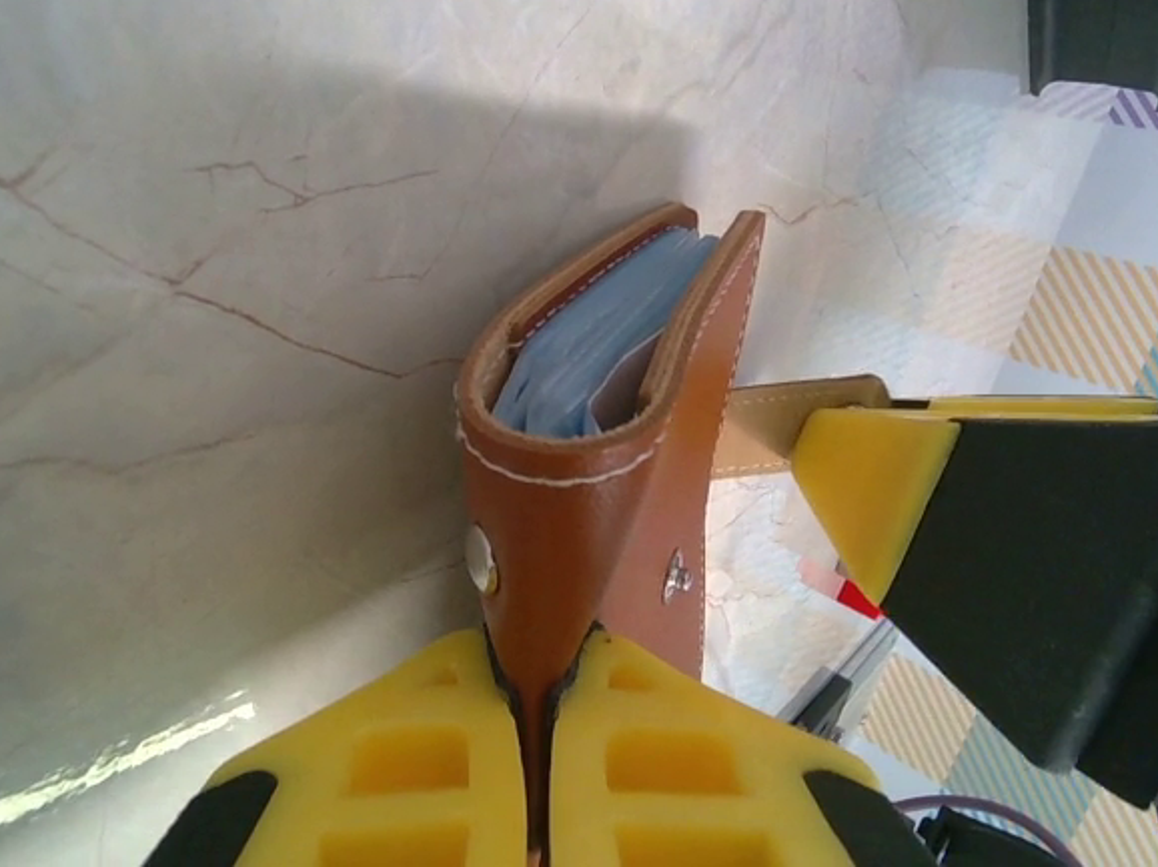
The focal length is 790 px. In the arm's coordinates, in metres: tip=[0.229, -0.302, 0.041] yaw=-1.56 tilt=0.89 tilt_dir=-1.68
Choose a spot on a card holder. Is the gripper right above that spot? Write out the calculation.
Card holder: at (594, 487)
Going straight down, the gripper lands at: (391, 588)
Gap right in the picture ≈ -0.003 m
Gap up in the picture ≈ 0.036 m
Picture right, in the arm's axes = (cos(yaw), sin(yaw)) = (cos(-1.56), sin(-1.56)) = (0.011, -1.000)
Picture up, in the arm's axes = (-sin(yaw), cos(yaw)) = (1.000, 0.011)
Move = gap right × picture right + gap up × picture up = -0.003 × (0.011, -1.000) + 0.036 × (1.000, 0.011) = (0.036, 0.003) m
Target = tip + move = (0.229, -0.302) + (0.036, 0.003) = (0.265, -0.299) m
Length of the move = √(0.036² + 0.003²) = 0.036 m
Lined up (within 0.02 m)? 0.036 ≥ 0.02, so no
